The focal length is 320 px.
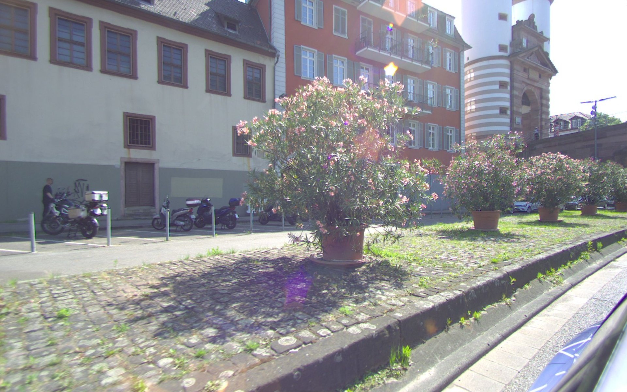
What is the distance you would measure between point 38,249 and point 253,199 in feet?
25.7

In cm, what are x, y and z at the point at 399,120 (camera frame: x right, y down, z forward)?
(131, -100, 468)

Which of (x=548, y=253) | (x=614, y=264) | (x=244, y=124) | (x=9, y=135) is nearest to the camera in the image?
(x=244, y=124)

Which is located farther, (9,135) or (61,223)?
(9,135)

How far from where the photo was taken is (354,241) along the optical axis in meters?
7.49

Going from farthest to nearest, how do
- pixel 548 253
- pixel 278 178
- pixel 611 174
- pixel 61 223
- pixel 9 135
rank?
1. pixel 611 174
2. pixel 9 135
3. pixel 61 223
4. pixel 548 253
5. pixel 278 178

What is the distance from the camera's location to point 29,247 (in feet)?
29.5

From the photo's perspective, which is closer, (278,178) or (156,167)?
(278,178)

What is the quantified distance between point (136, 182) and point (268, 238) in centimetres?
867

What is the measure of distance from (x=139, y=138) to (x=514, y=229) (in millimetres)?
16410

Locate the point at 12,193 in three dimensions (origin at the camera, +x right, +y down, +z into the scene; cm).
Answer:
(-1200, 6, 1313)

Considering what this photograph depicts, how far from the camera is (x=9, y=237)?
423 inches

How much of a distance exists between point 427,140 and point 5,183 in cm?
2781

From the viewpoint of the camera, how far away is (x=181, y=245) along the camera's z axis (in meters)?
9.75

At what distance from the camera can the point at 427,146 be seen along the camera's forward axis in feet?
93.8

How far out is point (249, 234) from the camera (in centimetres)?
1234

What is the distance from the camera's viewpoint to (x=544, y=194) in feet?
43.7

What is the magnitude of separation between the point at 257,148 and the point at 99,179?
46.0 ft

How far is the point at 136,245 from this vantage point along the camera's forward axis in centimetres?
963

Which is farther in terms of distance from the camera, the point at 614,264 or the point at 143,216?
the point at 143,216

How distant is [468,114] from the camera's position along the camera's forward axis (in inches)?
1347

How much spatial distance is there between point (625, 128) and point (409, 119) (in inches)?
1281

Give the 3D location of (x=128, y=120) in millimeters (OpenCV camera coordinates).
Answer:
(-8830, -3385, 15868)
